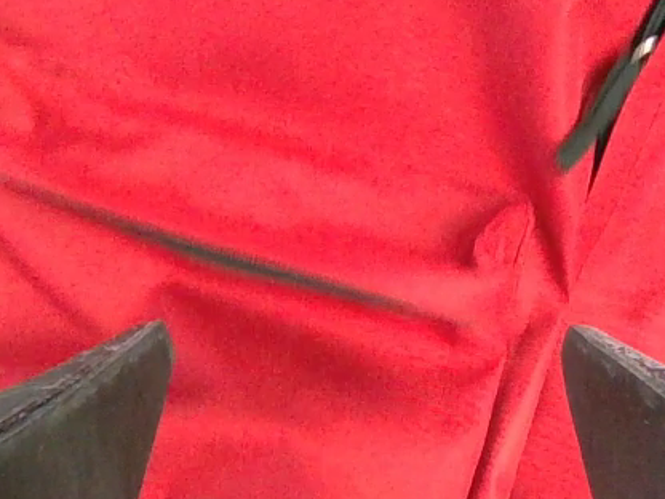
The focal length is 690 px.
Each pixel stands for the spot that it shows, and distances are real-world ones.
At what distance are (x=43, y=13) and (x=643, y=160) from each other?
0.24 metres

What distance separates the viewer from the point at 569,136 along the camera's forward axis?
22.6 cm

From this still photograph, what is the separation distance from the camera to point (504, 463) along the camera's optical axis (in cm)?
24.8

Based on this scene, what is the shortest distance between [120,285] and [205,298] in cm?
3.2

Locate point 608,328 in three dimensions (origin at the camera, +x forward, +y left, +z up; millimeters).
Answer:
(263, -108, -31)

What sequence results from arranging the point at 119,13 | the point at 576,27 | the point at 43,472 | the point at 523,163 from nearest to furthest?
the point at 43,472, the point at 576,27, the point at 523,163, the point at 119,13

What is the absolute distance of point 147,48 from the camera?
0.880 feet

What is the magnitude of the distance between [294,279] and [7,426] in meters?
0.16

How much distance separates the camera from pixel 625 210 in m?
0.26

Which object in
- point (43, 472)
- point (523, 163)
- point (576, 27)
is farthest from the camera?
point (523, 163)

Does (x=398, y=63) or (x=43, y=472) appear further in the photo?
(x=398, y=63)

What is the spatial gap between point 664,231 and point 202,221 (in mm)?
177

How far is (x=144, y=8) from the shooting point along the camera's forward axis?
26.5 centimetres

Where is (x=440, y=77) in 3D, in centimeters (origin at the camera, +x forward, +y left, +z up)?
(24.2, -3.8, 6.1)

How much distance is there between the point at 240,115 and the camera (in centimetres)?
26.9

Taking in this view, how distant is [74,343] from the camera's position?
25.7 centimetres

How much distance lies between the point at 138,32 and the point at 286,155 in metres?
0.07

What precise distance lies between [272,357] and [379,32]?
122mm

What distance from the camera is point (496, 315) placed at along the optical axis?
0.25 metres

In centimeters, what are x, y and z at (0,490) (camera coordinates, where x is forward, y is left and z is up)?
(8.7, 4.1, -3.0)

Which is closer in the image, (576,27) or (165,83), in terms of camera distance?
(576,27)

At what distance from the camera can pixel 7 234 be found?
0.27 metres
